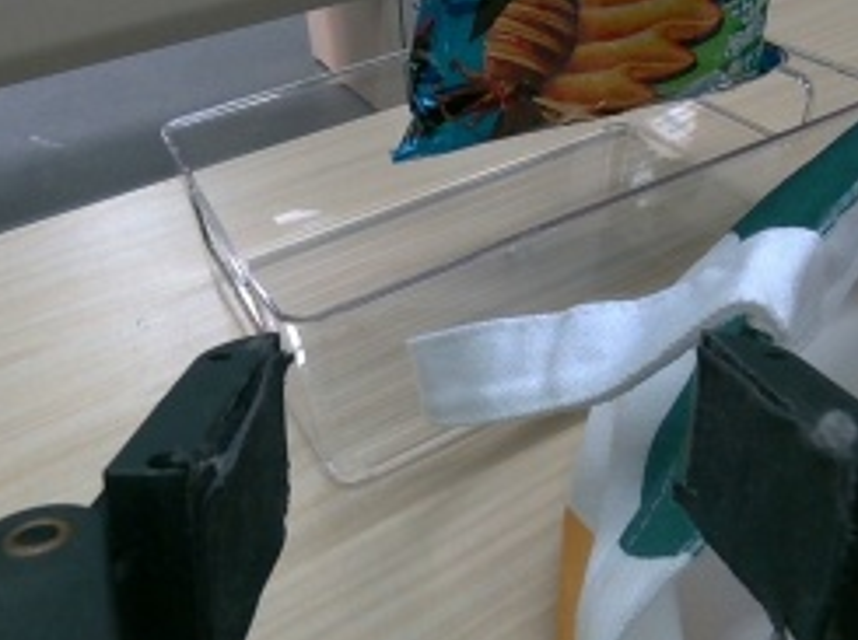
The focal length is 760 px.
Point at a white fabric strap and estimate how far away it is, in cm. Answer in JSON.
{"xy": [506, 368], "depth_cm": 17.3}
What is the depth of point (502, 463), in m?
0.274
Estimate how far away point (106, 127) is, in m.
1.918
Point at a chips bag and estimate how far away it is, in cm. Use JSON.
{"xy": [593, 8], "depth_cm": 28.9}
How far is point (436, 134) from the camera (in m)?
0.319
